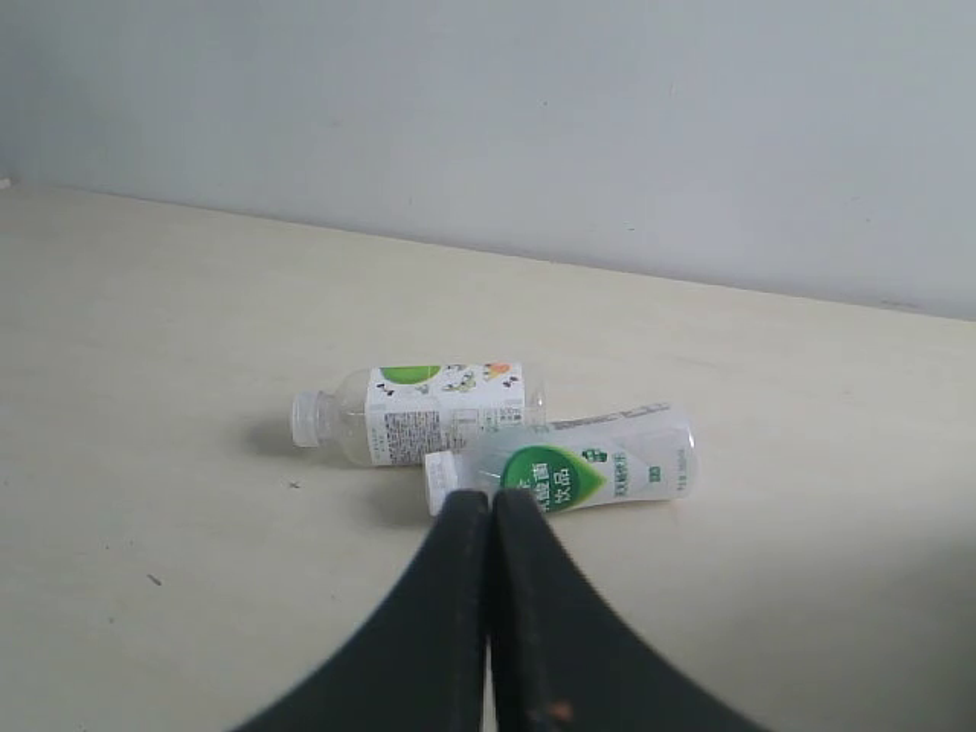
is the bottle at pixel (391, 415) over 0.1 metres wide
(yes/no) No.
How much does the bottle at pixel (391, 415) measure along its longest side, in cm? ~18.3 centimetres.
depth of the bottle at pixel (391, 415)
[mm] ~524 millimetres.
